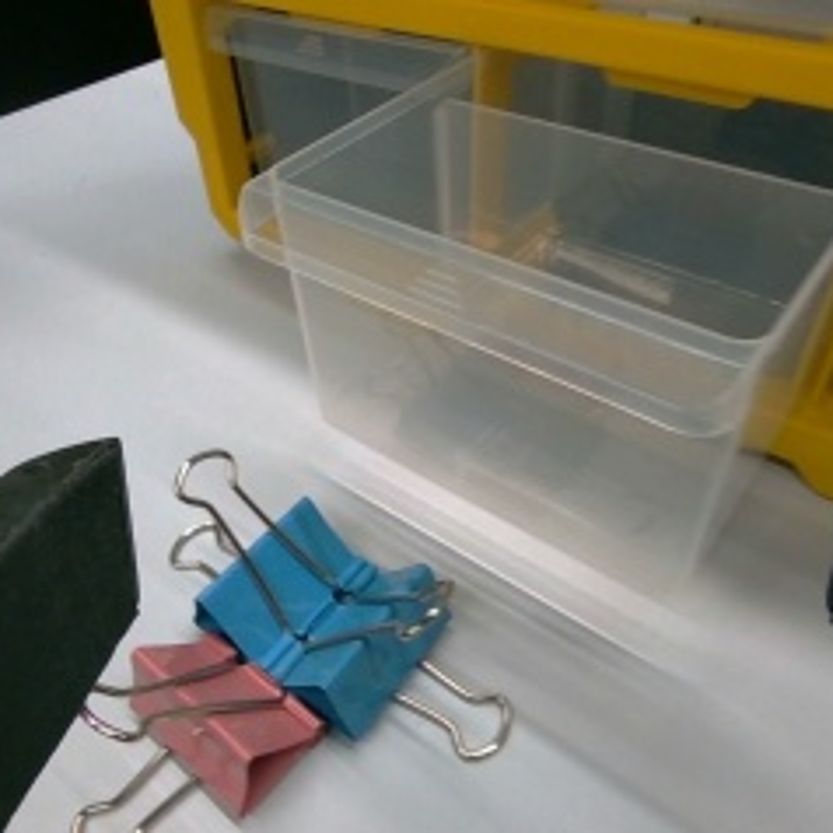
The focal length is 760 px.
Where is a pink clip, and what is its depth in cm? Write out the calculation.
Position in the image: (239, 747)
Edge pixels: (154, 647), (283, 776)
Span in pixels = sqrt((283 - 154)^2 + (776 - 647)^2) = 182 px
Real span ≈ 4.2 cm
Depth = focal length * real span / span in pixels = 760 * 4.2 / 182 = 17.5 cm
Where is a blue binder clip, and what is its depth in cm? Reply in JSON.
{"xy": [337, 621], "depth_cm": 19.7}
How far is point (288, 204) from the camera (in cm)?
16.6
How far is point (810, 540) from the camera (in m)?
0.216
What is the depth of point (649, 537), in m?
0.170
